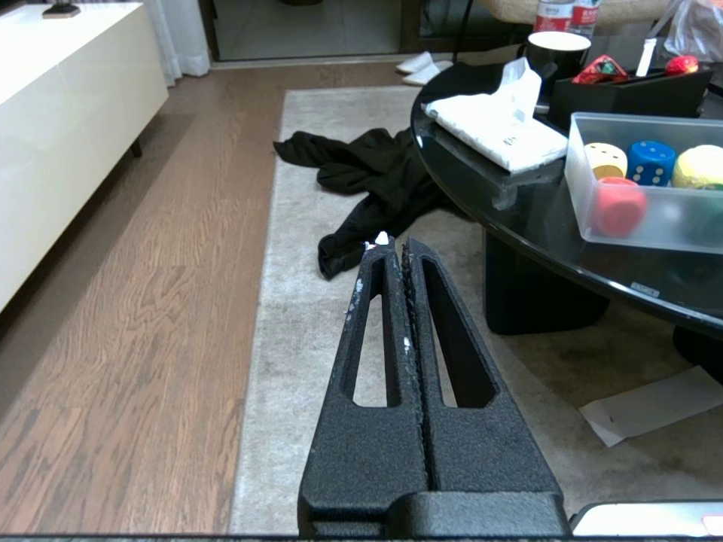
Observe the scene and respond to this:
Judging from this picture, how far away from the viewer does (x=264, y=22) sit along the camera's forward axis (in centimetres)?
239.8

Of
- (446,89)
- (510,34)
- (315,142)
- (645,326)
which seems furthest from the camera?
(510,34)

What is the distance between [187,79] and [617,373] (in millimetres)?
1940

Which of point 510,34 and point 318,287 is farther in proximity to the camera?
point 510,34

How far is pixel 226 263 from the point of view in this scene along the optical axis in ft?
3.793

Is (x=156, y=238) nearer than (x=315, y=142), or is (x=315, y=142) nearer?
(x=156, y=238)

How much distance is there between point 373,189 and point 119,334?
668mm

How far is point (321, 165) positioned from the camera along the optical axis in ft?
4.664

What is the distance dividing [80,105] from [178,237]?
0.376m

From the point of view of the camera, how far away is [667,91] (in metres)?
0.649

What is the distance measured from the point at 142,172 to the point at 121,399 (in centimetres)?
84.0

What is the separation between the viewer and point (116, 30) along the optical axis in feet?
4.300

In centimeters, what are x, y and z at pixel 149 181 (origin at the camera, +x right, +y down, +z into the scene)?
(-63.0, -26.5, 144.7)

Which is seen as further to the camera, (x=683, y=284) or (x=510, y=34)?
(x=510, y=34)

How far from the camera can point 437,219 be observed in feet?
4.158

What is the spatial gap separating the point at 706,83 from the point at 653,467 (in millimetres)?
565

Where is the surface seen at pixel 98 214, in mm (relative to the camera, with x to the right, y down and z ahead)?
(-713, -151, 1317)

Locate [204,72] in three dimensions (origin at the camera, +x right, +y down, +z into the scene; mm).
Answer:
(-679, -850, 2111)

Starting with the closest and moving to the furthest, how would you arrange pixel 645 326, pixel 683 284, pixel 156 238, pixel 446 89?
pixel 683 284
pixel 446 89
pixel 645 326
pixel 156 238

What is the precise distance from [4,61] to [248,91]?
99.9 centimetres

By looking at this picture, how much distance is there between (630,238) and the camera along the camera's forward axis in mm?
517

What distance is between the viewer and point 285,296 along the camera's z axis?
3.499 ft

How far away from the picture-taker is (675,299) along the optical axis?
463mm
